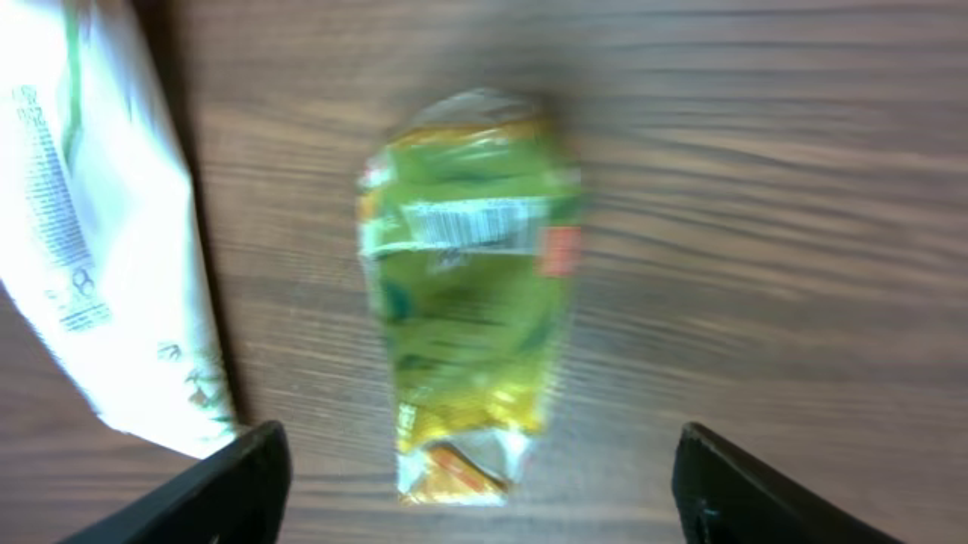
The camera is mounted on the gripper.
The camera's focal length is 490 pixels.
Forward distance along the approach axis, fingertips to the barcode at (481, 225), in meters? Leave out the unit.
0.061
